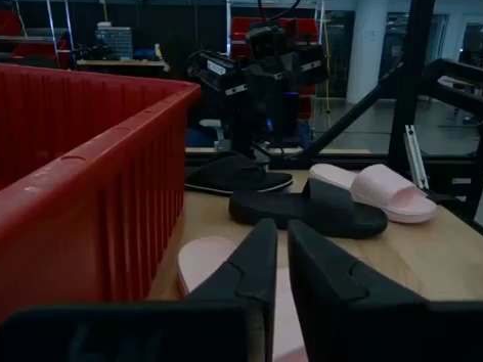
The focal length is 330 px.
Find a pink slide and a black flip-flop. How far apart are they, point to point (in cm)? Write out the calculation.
Pink slide: at (378, 187), depth ≈ 55.0 cm
Black flip-flop: at (323, 208), depth ≈ 47.7 cm
Gap across the image ≈ 11.0 cm
Depth gap = 55.0 - 47.7 = 7.3 cm
Distance = √(gap across the image² + depth gap²) = √(11.0² + 7.3²) = 13.2 cm
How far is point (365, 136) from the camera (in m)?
4.282
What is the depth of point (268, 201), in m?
0.518
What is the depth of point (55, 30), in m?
4.008
